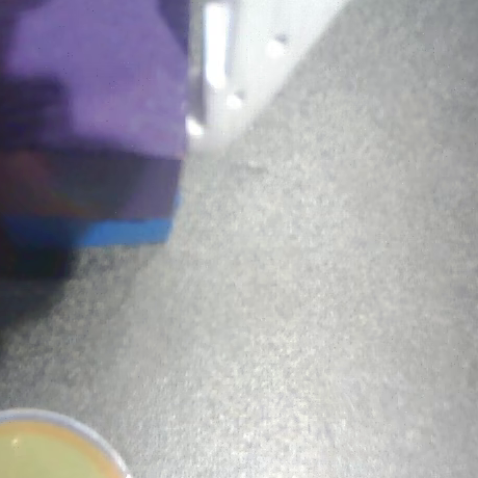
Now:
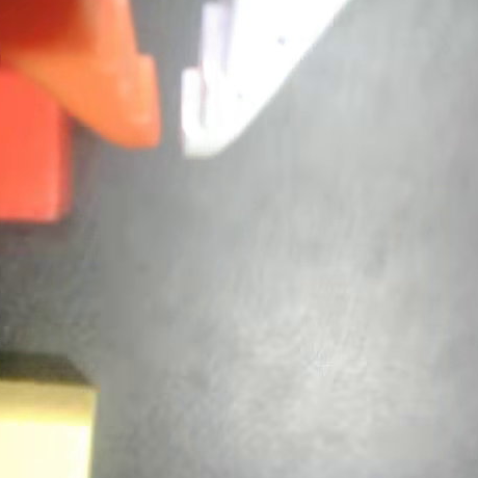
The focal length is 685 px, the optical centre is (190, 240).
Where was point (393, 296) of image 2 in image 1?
out of view
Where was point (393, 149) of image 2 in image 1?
out of view
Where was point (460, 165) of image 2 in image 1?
out of view
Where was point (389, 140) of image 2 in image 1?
out of view
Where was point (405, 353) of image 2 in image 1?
out of view
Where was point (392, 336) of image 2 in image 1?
out of view
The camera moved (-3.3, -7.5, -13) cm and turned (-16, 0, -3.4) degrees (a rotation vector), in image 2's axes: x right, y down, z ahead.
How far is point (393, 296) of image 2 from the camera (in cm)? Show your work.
Same point in image 1: out of view, so can't triangulate
Depth ≈ 17.6 cm
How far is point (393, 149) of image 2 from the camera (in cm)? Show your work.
Same point in image 1: out of view, so can't triangulate
Depth ≈ 16.8 cm
